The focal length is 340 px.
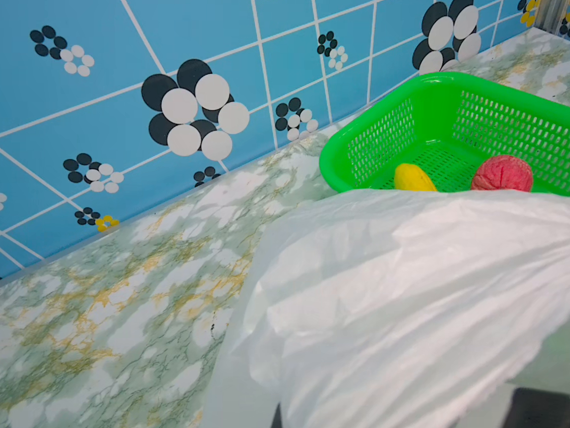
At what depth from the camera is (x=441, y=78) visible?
19.45 inches

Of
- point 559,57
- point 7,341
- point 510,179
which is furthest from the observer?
point 559,57

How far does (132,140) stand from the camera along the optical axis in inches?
21.96

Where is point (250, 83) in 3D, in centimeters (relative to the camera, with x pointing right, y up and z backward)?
(-5.6, 20.2, -57.4)

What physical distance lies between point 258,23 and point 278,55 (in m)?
0.06

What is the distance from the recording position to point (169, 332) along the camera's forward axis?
1.474 ft

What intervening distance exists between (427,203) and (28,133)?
1.881 ft

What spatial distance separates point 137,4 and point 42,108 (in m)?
0.19

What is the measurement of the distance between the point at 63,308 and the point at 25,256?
6.38 inches

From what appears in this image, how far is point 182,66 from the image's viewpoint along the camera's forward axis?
0.52 metres

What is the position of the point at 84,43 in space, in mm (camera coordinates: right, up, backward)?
(-262, 209, -458)

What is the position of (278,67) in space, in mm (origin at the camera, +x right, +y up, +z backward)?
(-9, 228, -575)

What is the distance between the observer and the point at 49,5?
424 mm

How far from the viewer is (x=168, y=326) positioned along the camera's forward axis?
0.46m

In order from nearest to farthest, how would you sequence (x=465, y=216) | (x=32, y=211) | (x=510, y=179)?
1. (x=465, y=216)
2. (x=510, y=179)
3. (x=32, y=211)

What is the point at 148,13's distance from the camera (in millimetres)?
465

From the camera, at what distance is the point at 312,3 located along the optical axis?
0.54m

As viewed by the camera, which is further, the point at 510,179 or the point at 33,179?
the point at 33,179

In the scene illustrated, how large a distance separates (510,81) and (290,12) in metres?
0.40

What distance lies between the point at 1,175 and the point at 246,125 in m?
0.38

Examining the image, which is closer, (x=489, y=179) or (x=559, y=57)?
(x=489, y=179)

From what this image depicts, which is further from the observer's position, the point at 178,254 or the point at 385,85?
the point at 385,85

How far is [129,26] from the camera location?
0.47 m
